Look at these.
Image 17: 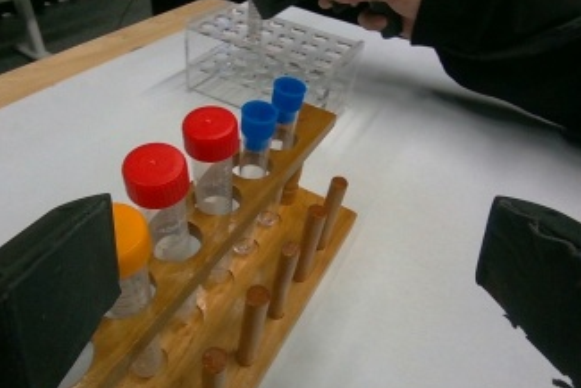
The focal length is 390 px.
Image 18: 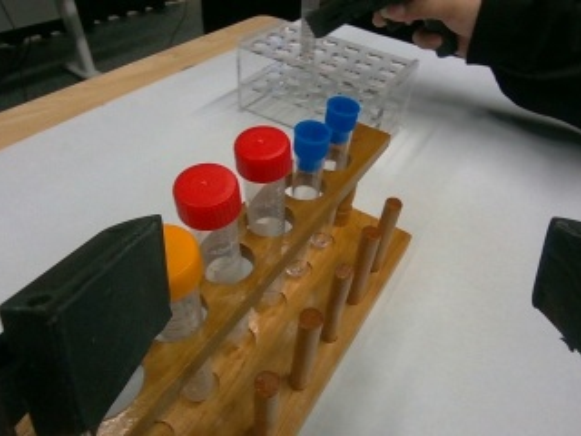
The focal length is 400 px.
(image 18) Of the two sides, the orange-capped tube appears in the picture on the left.
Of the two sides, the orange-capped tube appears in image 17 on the left.
